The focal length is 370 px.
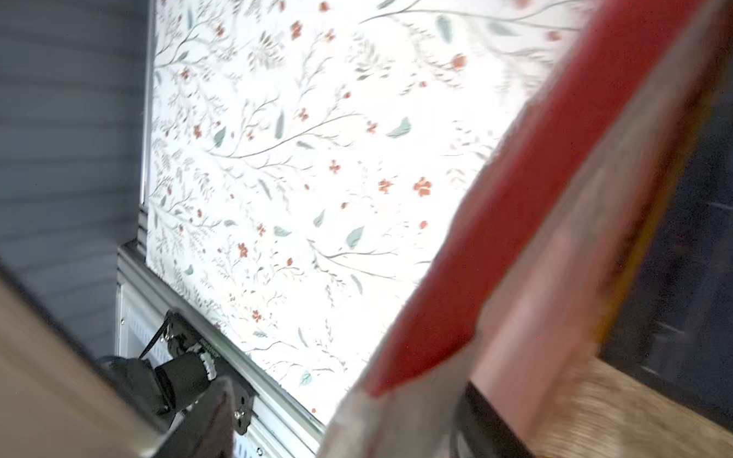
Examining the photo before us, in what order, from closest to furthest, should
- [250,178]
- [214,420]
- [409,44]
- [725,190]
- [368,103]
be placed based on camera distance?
[214,420]
[725,190]
[409,44]
[368,103]
[250,178]

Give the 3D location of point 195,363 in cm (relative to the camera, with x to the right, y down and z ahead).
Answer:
(-23.9, 17.0, 51.3)

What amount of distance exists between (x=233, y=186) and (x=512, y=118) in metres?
0.329

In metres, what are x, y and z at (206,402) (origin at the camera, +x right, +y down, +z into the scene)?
(-0.037, 0.037, 0.086)

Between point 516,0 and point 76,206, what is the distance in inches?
26.16

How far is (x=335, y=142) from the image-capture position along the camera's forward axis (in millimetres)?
346

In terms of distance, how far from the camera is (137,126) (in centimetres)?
58.8

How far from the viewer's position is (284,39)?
1.178 feet

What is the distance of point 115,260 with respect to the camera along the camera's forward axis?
25.58 inches

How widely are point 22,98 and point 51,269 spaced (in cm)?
25.8

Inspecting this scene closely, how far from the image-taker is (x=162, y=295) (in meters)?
0.594

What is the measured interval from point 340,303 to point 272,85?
0.743 ft

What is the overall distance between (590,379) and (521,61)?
201mm

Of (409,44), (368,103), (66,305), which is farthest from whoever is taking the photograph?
(66,305)

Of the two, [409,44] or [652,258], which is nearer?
[652,258]

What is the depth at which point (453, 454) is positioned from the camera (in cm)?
9.6

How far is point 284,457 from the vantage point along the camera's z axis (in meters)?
0.465

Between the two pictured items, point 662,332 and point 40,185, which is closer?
point 662,332

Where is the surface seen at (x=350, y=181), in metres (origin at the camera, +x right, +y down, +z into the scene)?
(-0.016, -0.043, 0.344)

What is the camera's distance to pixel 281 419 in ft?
1.504

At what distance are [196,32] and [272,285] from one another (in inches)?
12.41

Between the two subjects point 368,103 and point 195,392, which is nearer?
point 368,103

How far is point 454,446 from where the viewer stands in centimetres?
9.5
